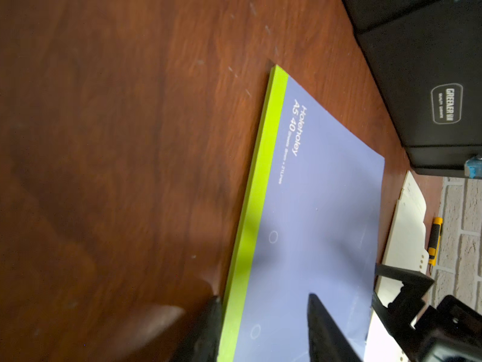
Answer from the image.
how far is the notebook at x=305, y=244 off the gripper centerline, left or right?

Right 2.6 cm.

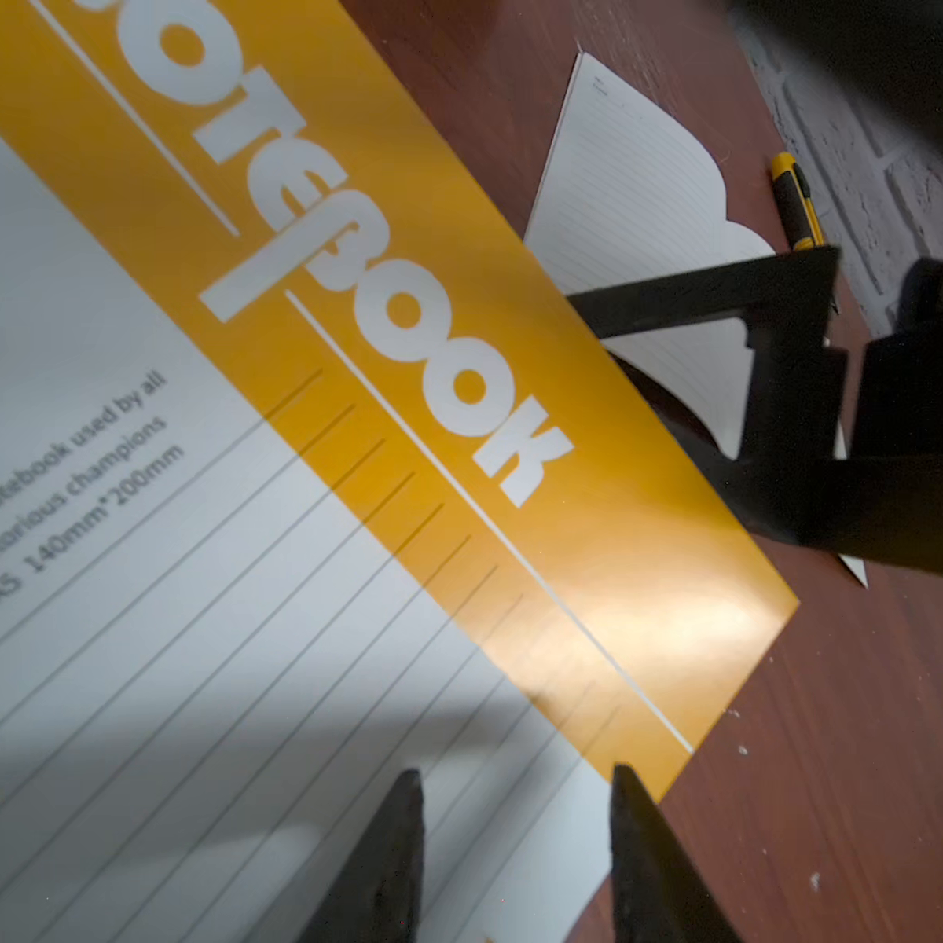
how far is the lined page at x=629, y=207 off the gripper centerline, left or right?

Right 5.6 cm.

